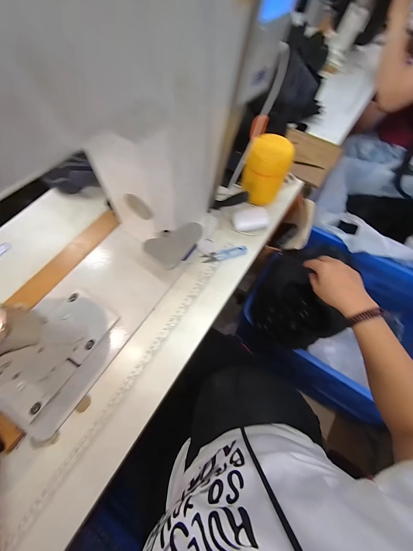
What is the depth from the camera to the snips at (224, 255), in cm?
44.2
